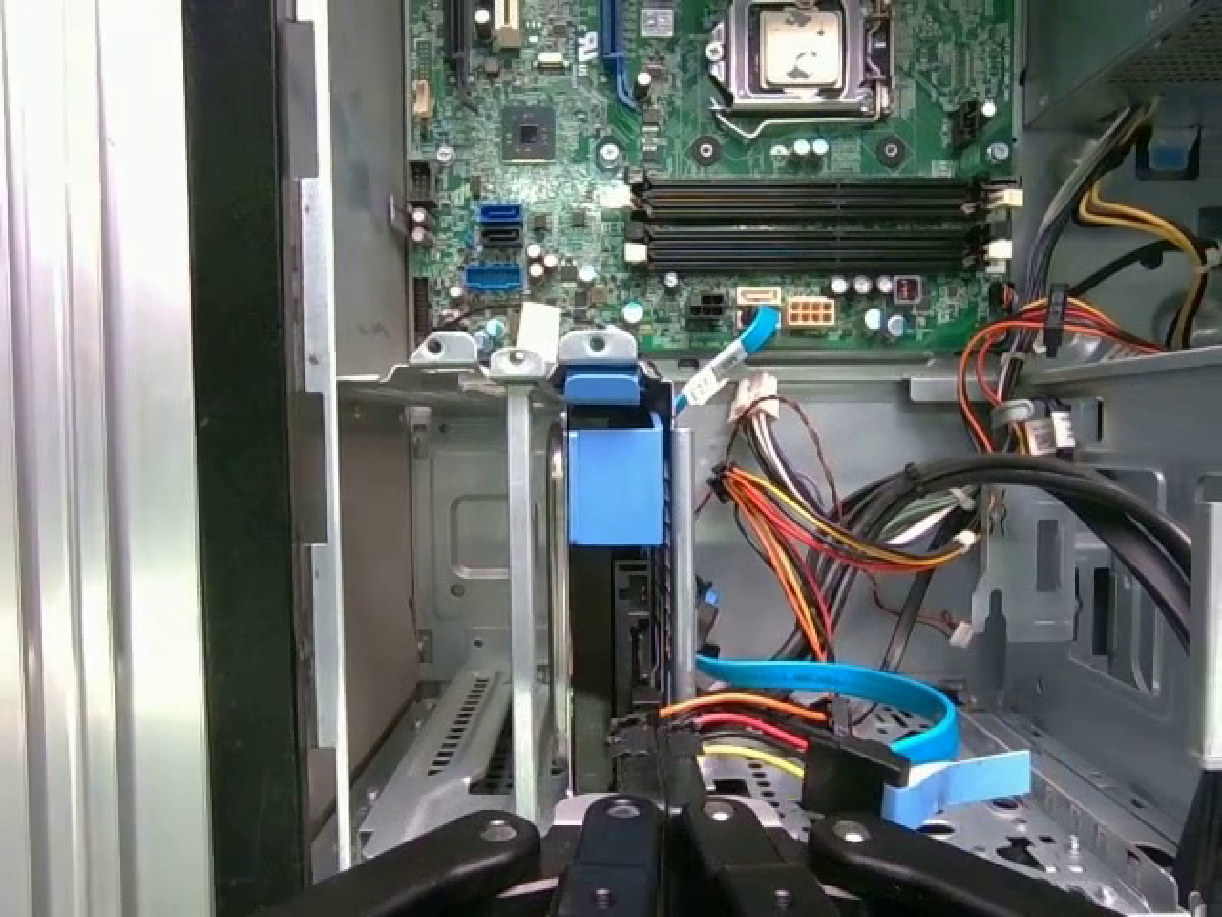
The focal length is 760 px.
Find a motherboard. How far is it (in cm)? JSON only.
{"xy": [659, 170], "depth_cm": 30.7}
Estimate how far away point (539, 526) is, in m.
0.180
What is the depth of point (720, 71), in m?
0.304
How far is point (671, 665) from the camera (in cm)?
18.5
